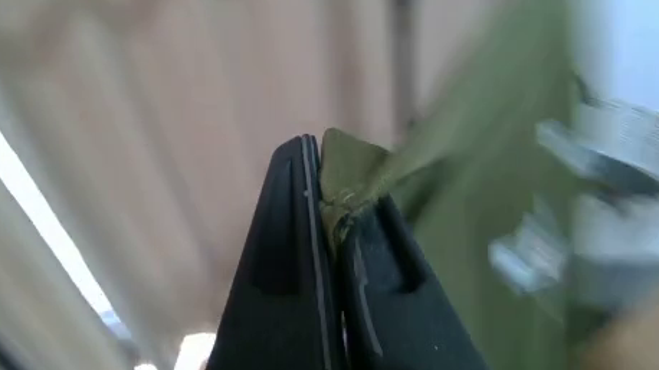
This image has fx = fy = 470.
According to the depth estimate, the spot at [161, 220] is 922 millimetres from the camera.
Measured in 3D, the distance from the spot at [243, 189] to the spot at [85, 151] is 354 millimetres.
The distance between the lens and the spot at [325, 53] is 1018 millimetres.
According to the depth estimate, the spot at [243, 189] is 1025 millimetres from the camera.
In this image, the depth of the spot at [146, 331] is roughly 1030 millimetres.
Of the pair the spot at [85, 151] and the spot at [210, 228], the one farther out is the spot at [210, 228].
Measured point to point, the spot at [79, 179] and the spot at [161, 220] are 190 millimetres apart.
